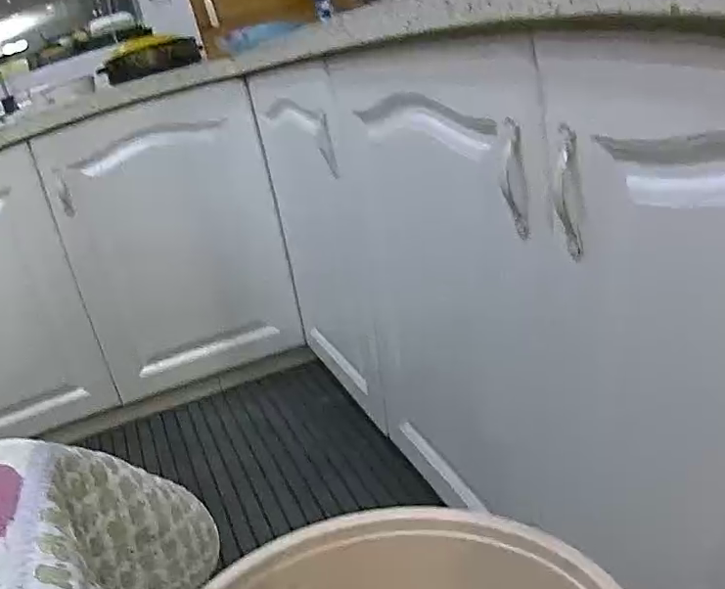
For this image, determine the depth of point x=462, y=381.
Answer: Approximately 74.9 cm
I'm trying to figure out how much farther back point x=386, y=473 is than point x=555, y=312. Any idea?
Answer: Approximately 51.8 cm
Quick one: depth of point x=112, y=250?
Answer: Approximately 122.7 cm
